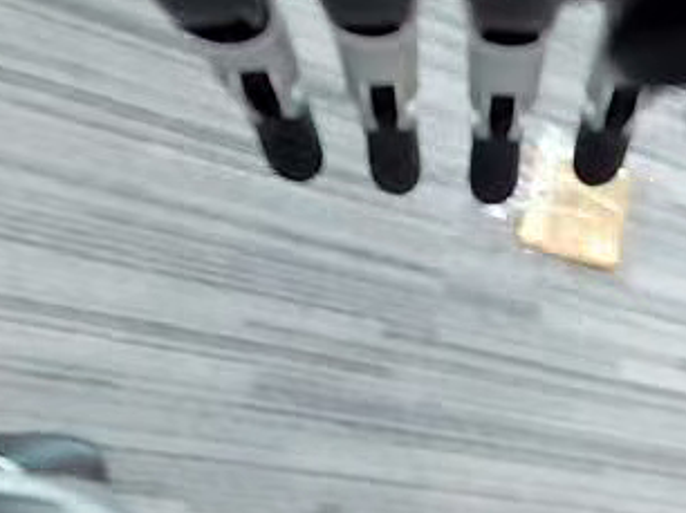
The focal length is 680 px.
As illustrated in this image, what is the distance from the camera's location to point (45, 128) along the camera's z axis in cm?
55.5

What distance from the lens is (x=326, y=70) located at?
0.604 meters

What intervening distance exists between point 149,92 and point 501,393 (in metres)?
0.373

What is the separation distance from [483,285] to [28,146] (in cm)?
36.1

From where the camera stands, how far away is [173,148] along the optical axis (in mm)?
567

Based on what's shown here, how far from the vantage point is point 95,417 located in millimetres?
525

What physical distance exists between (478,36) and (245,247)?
0.416 meters

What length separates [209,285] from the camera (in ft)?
1.823

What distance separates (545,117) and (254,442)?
0.394 metres

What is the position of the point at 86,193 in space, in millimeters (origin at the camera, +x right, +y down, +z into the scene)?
(-182, -43, 552)

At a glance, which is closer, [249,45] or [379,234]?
[249,45]

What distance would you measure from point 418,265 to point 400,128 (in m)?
0.399

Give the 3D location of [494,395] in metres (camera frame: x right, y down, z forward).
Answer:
(0.133, 0.124, 0.580)

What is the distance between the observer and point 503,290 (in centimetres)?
59.8

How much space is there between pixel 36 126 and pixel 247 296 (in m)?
0.188

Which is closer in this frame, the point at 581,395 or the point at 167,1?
the point at 167,1

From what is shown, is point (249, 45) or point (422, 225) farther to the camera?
point (422, 225)

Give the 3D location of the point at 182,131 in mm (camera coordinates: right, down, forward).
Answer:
(-119, -95, 570)

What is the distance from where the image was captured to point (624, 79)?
0.086 m

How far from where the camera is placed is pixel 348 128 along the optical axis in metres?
0.598

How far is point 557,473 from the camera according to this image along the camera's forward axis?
0.576 metres
